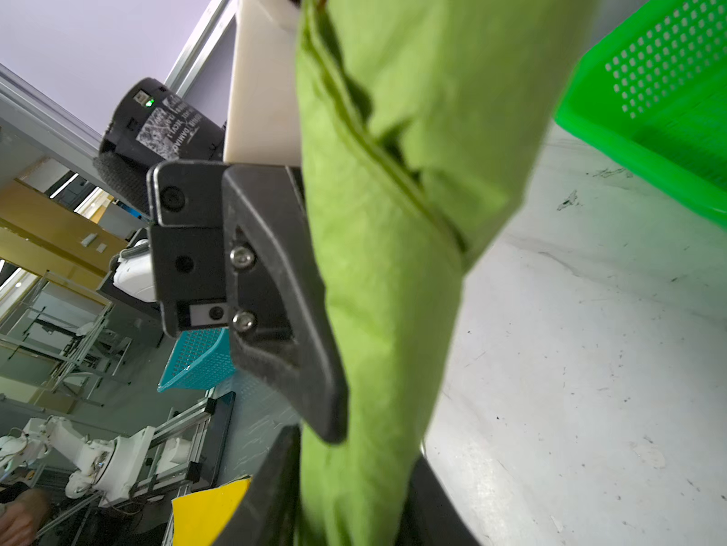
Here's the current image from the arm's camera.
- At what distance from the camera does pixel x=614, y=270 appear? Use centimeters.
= 30.7
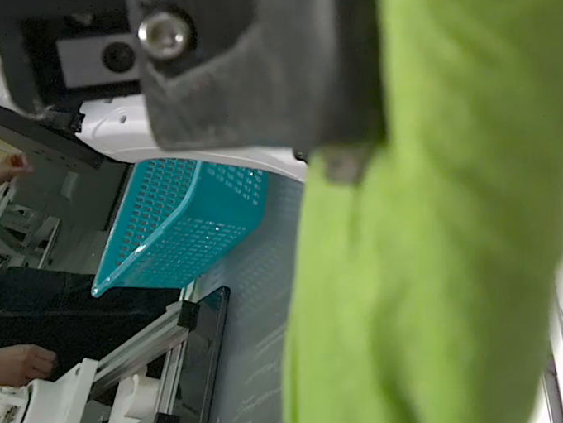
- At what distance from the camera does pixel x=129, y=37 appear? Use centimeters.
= 11.2
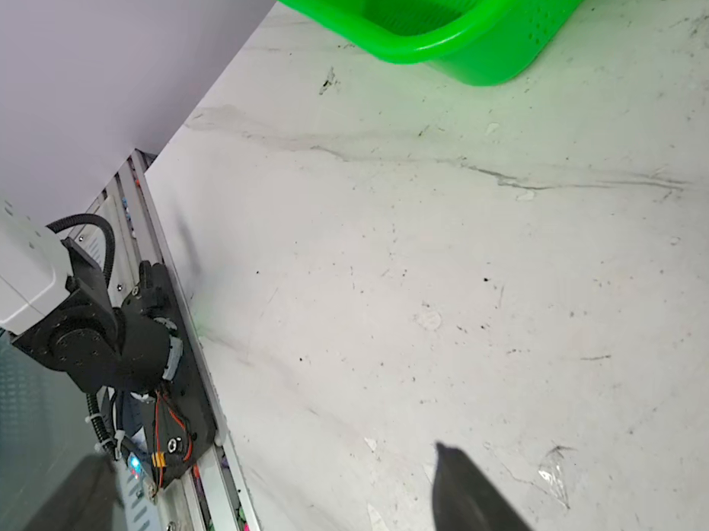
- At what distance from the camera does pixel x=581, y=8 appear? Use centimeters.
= 35.1
